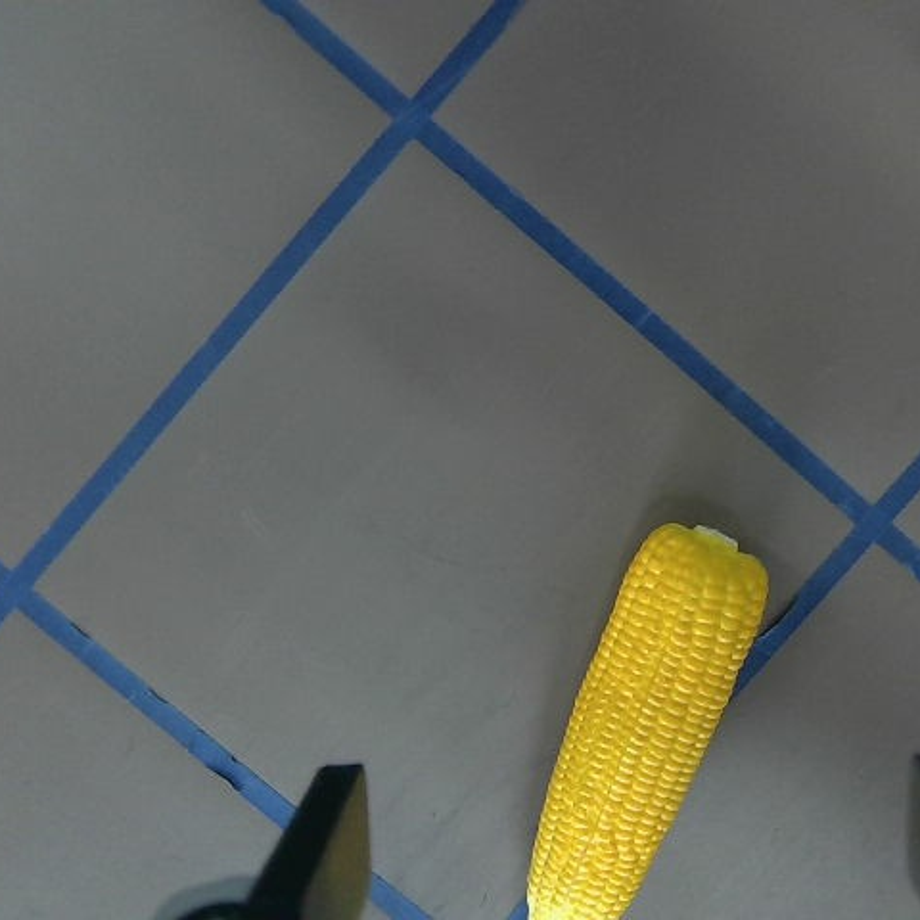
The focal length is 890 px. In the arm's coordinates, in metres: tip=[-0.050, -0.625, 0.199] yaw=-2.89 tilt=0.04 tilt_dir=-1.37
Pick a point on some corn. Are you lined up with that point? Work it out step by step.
Corn: at (690, 604)
Going straight down, the gripper lands at: (592, 579)
Offset right in the picture ~ 0.032 m
Offset up in the picture ~ 0.000 m
Picture right, in the arm's axes = (cos(yaw), sin(yaw)) = (cos(-2.89), sin(-2.89)) = (-0.969, -0.249)
Picture up, in the arm's axes = (-sin(yaw), cos(yaw)) = (0.249, -0.969)
Move = offset right * picture right + offset up * picture up = 0.032 * (-0.969, -0.249) + 0.000 * (0.249, -0.969) = (-0.031, -0.008) m
Goal = tip + move = (-0.050, -0.625) + (-0.031, -0.008) = (-0.081, -0.633) m
Length of the move = sqrt((-0.031)**2 + (-0.008)**2) = 0.032 m
Lined up (within 0.02 m)? 0.032 >= 0.02, so no
